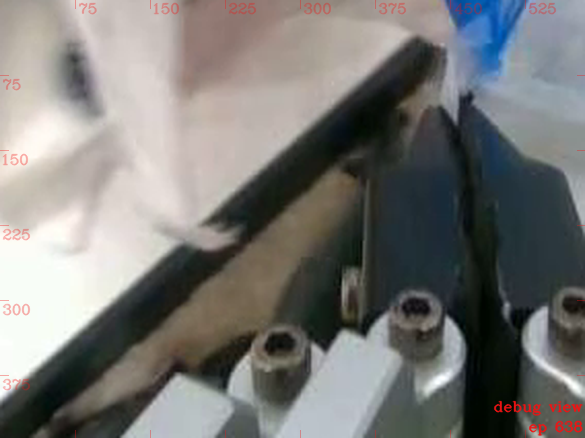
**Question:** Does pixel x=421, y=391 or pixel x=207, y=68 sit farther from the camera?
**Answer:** pixel x=207, y=68

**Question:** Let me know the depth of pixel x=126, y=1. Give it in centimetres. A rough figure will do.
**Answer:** 21 cm

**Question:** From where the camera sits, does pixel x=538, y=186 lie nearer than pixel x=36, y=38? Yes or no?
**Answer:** yes

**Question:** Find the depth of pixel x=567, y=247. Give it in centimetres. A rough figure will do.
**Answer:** 10 cm

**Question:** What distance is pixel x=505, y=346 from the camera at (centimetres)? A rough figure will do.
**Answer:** 9 cm

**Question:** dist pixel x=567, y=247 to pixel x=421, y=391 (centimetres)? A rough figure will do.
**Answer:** 3 cm

